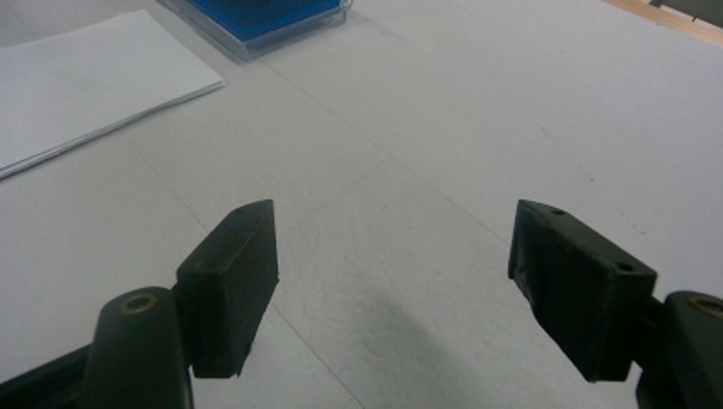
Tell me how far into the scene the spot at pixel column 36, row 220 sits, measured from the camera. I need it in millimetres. Approximately 149 millimetres
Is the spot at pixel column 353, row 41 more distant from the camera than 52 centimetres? No
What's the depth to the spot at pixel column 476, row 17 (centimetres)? Approximately 29.1 centimetres
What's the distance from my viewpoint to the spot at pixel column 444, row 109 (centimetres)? Approximately 21.8 centimetres
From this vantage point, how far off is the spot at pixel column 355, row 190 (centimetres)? Approximately 17.6 centimetres
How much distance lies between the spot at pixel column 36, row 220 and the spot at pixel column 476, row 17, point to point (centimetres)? Approximately 30.5 centimetres
